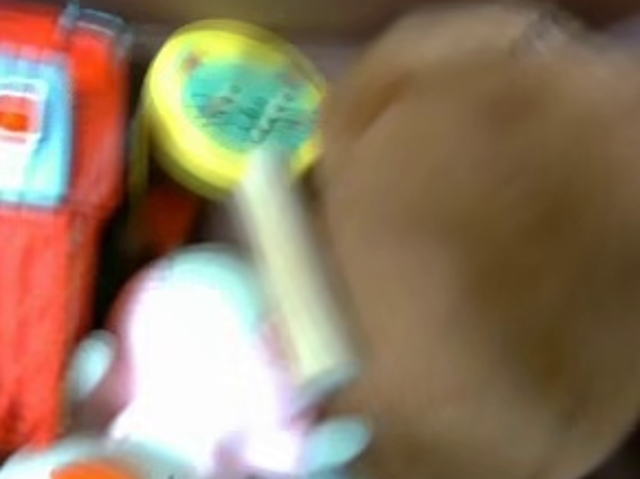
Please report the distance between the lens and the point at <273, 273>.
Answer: 147 millimeters
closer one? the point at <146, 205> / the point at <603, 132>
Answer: the point at <603, 132>
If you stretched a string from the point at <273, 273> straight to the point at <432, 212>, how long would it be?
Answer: 34 millimeters
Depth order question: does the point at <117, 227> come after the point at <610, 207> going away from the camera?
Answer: yes
